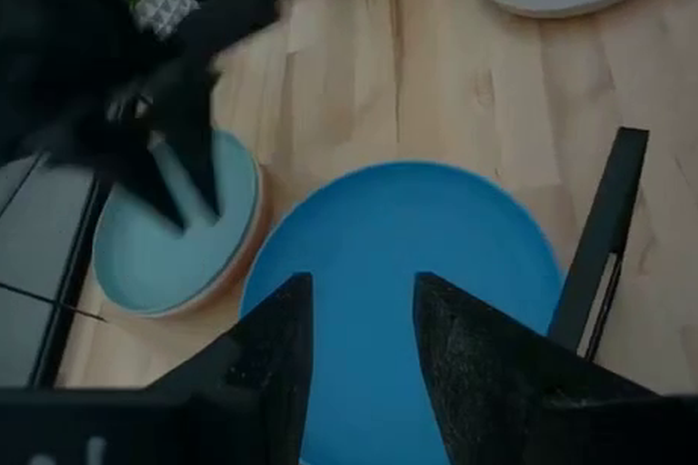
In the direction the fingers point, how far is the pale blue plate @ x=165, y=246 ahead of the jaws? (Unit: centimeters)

Approximately 32.7cm

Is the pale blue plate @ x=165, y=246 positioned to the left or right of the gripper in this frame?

Left

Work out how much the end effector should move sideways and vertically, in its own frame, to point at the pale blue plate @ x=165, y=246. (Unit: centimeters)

Left: 16.3cm; down: 13.1cm

